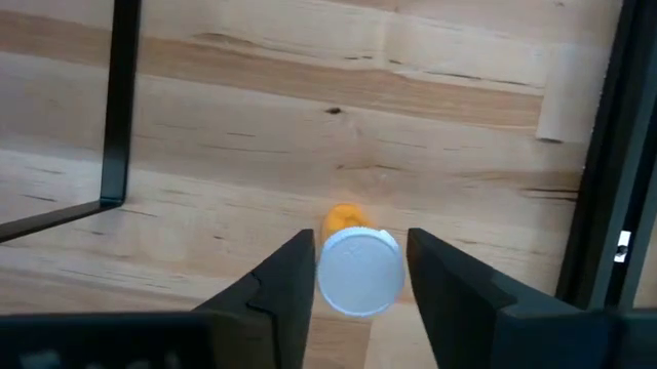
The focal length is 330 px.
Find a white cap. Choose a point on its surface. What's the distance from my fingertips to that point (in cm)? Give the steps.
Where the fingertips would meet: pixel (367, 242), depth: about 10.9 cm
White cap: pixel (361, 260), depth: about 9.7 cm
Ahead = object depth - fingertip depth = 9.7 - 10.9 = -1.2 cm
Right of the fingertips: about -0.3 cm
Down from the fingertips: about 0.3 cm
Total distance = sqrt(ahead^2 + right^2 + down^2) = sqrt((-1.2)^2 + (-0.3)^2 + 0.3^2) = 1.3 cm
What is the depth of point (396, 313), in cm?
17.1
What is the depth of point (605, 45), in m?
0.159
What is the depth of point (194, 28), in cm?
15.6
